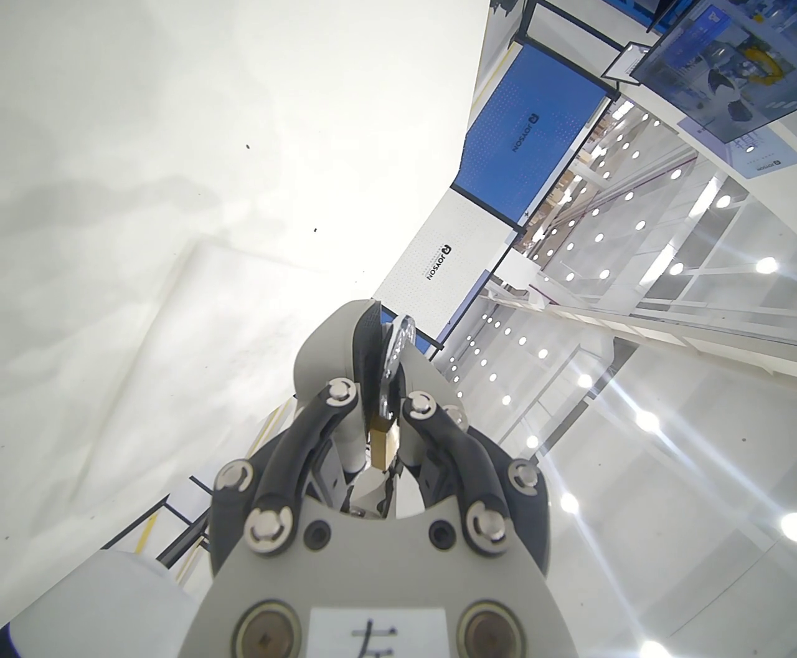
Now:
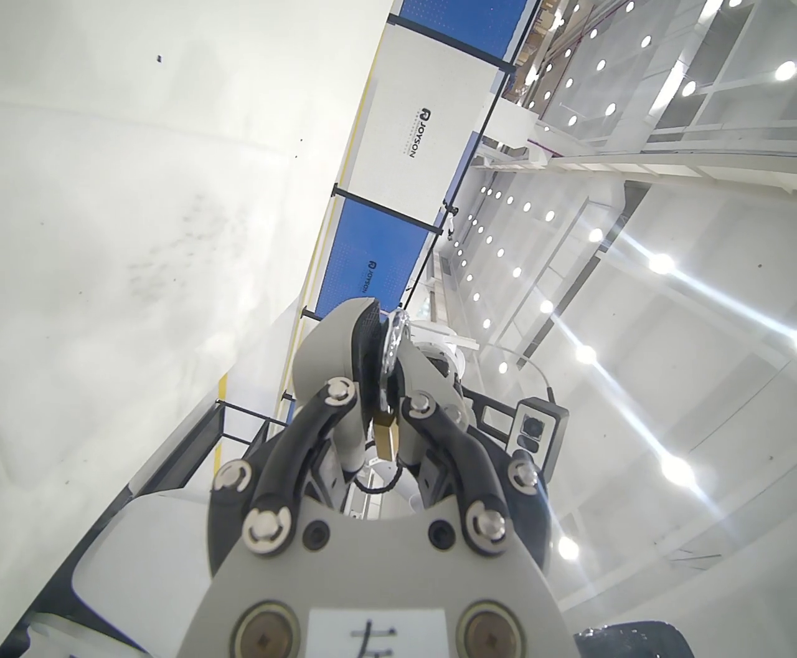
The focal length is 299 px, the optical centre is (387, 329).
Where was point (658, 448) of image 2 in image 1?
[637, 628]
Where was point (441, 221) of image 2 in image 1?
[443, 337]
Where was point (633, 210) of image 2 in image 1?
[621, 365]
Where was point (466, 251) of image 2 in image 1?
[460, 368]
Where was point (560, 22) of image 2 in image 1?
[568, 199]
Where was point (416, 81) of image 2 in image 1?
[444, 223]
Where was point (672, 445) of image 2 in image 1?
[651, 627]
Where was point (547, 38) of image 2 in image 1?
[555, 209]
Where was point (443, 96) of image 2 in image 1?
[463, 238]
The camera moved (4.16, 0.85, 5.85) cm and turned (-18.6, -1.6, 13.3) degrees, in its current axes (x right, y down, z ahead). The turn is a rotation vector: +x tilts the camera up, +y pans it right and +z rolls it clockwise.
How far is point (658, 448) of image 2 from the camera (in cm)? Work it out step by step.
In image 1: (637, 628)
Lens distortion: too large to triangulate
Depth by eye ≈ 483.1 cm
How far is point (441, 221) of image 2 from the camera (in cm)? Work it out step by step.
In image 1: (443, 337)
Lens distortion: small
Without the rotation = (443, 337) rotated by (18.6, 1.6, -13.3) degrees = (444, 223)
Shift in x = 444 − 441 = 3 px, too small to triangulate
Depth by eye ≈ 315.5 cm
